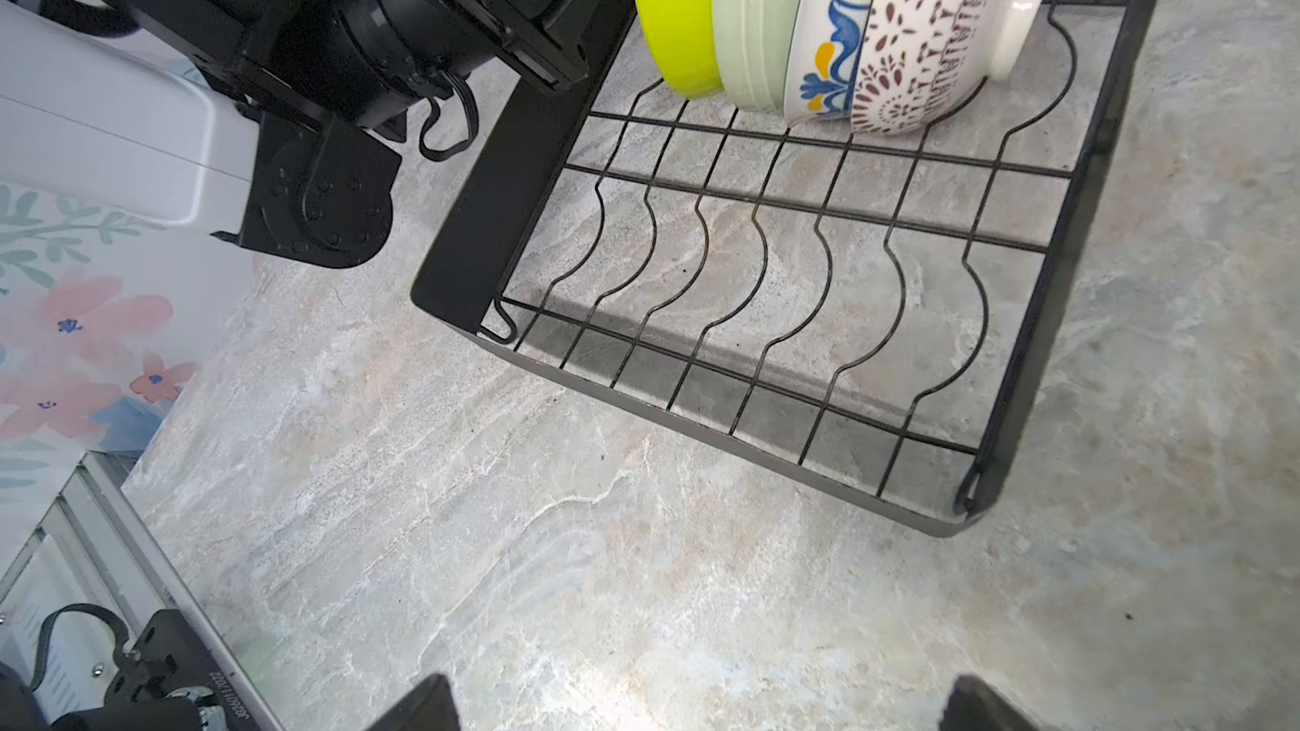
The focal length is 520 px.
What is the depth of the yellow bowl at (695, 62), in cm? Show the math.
Physical size ≈ 3.2 cm
Edges: (641, 25), (712, 20)
Size in the image = √((712 - 641)² + (25 - 20)²) = 71 px
Distance from the camera = focal length × physical size / size in the image = 520 × 3.2 / 71 = 23.4 cm
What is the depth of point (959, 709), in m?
0.096
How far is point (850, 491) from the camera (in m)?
0.247
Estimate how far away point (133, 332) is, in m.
0.464
